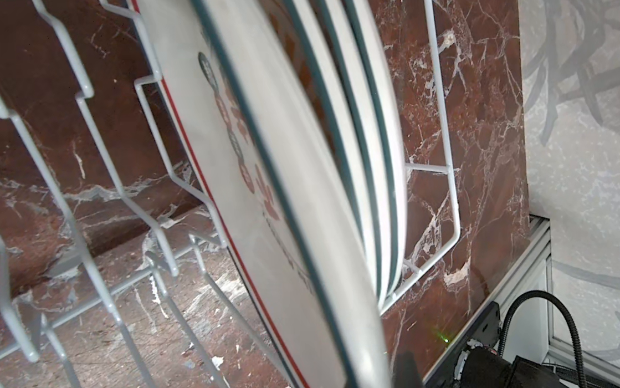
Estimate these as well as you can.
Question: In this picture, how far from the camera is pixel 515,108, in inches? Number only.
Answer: 20.1

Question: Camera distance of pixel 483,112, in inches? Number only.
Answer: 18.2

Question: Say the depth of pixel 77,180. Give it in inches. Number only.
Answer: 9.5

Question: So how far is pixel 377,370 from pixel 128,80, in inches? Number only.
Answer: 9.1

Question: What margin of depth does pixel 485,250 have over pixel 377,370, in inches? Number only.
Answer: 18.2

